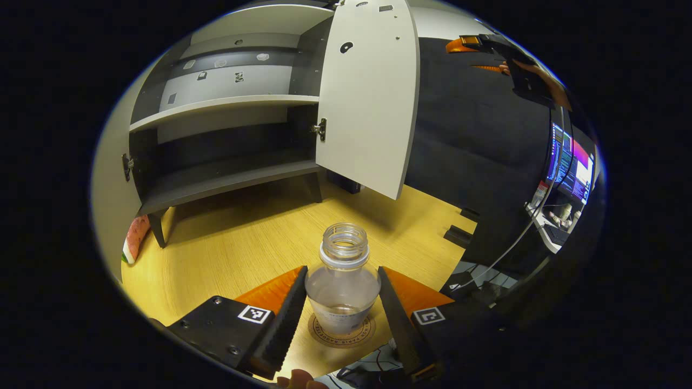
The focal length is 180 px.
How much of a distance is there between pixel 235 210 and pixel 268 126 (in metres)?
0.318

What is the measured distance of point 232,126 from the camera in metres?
0.403

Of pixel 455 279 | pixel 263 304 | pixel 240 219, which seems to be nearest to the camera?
pixel 263 304

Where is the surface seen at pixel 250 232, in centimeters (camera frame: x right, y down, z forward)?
(-21.0, 8.7, 34.0)

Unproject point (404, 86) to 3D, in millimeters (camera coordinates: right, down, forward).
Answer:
(85, -179, 186)

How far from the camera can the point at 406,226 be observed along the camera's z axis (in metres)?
0.408

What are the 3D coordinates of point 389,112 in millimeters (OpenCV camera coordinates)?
(66, -144, 220)

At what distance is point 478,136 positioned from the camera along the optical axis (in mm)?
671

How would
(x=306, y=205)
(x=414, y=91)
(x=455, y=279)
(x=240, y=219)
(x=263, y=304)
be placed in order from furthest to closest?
(x=455, y=279) → (x=306, y=205) → (x=240, y=219) → (x=414, y=91) → (x=263, y=304)

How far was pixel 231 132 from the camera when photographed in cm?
41.1

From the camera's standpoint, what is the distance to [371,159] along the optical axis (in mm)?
271

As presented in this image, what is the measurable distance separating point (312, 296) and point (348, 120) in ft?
0.992

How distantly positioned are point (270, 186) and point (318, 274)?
1.646 feet

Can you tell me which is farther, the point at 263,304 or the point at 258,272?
the point at 258,272

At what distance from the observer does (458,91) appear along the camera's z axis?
0.682 meters

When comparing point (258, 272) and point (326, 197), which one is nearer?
point (258, 272)

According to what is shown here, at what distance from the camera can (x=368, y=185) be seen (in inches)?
11.38

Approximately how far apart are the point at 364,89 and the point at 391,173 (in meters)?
0.171

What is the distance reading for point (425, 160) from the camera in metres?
0.958

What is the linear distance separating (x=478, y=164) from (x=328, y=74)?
34.56 inches

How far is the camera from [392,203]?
0.510 metres

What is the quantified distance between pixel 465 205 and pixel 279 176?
0.973 meters

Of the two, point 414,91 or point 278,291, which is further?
point 414,91
